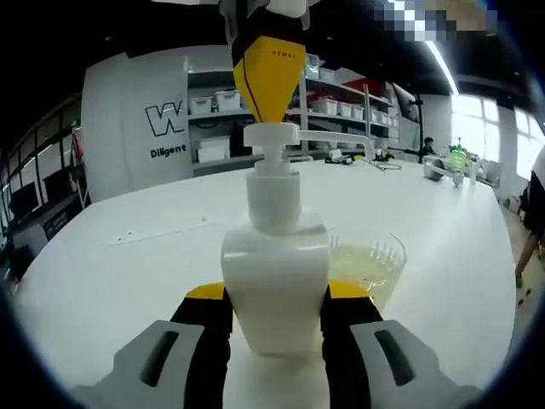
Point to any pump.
272,135
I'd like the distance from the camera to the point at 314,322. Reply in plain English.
The distance from the camera to the point at 314,322 is 10.0cm.
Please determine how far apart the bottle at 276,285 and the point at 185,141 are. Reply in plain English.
Between the bottle at 276,285 and the point at 185,141, the distance is 247.3cm.
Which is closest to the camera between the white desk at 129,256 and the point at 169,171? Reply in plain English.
Of the white desk at 129,256 and the point at 169,171, the one in front from the camera's view is the white desk at 129,256.
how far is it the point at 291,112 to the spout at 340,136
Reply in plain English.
From the point at 291,112 to the spout at 340,136 it is 230.1cm.
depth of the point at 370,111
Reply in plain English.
As far as I can tell, the point at 370,111 is 266.3cm from the camera.
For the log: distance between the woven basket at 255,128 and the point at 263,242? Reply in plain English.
I'd need a view that shows the woven basket, and this one doesn't.
